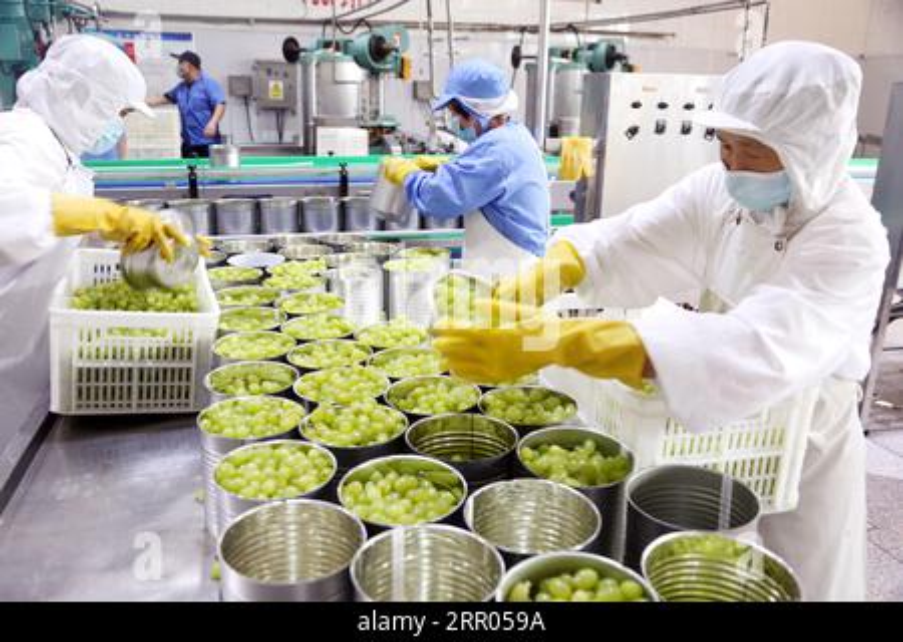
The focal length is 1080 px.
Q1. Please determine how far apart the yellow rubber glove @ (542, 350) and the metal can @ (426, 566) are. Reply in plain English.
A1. Close to 0.30 m.

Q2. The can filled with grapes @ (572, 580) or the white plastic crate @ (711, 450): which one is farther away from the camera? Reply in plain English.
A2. The farther one is the white plastic crate.

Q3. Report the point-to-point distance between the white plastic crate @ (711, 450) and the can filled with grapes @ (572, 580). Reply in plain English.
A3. The distance is about 0.39 m.

